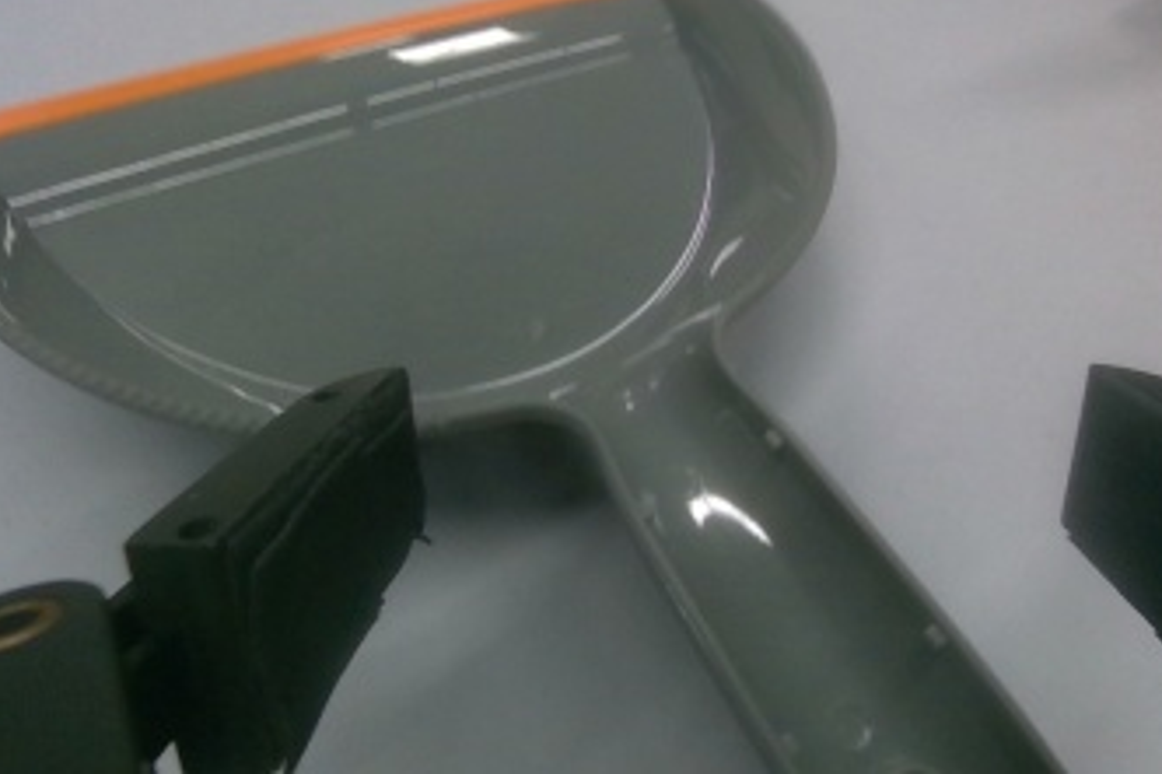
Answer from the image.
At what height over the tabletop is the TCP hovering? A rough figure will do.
4 cm
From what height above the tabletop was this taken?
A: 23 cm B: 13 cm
B
